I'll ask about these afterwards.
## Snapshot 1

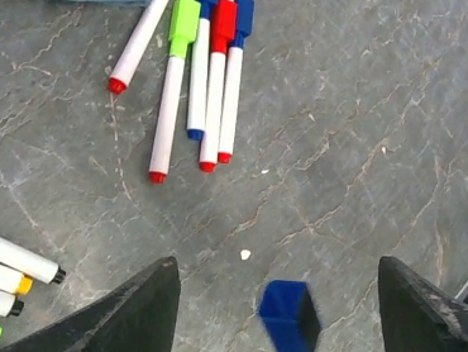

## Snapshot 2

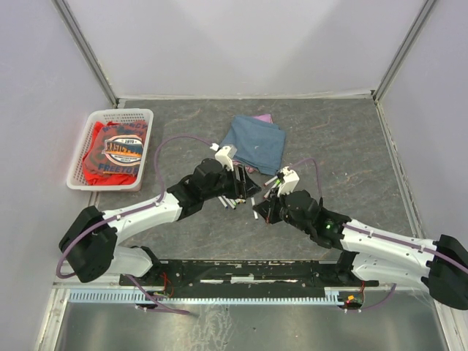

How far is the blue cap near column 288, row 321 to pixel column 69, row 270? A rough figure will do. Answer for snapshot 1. 150mm
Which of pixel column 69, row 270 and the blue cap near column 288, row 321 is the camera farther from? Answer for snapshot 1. pixel column 69, row 270
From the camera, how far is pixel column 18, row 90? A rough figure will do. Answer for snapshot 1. 244mm
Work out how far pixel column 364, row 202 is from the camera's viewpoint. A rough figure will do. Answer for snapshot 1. 369mm
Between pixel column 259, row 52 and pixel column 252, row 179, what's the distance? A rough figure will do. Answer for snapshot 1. 84mm
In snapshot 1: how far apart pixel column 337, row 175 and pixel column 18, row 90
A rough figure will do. 212mm
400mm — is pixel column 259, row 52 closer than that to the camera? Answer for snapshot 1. yes
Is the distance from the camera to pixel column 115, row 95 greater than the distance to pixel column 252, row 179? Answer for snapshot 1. no
